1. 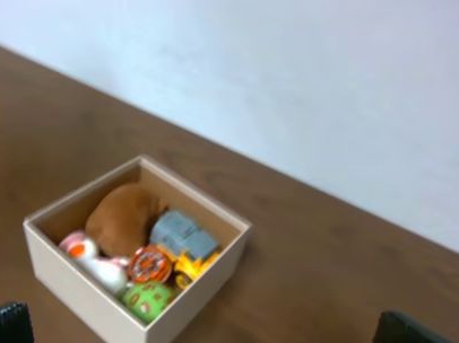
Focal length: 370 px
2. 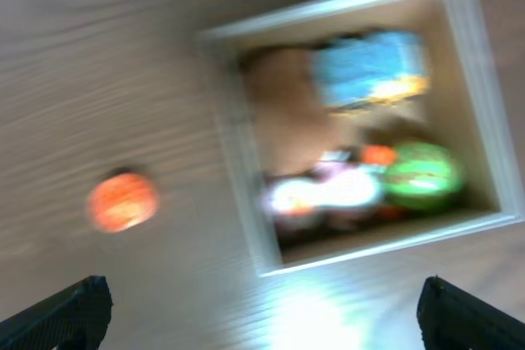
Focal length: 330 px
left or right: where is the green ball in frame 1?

left

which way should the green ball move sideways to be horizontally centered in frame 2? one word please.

left

